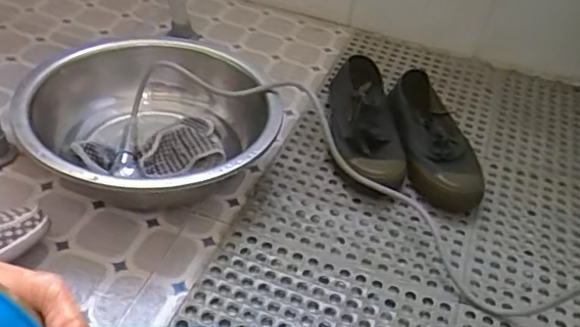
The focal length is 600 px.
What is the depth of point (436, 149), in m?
0.820
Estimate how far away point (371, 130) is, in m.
0.811
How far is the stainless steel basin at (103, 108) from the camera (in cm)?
78.8
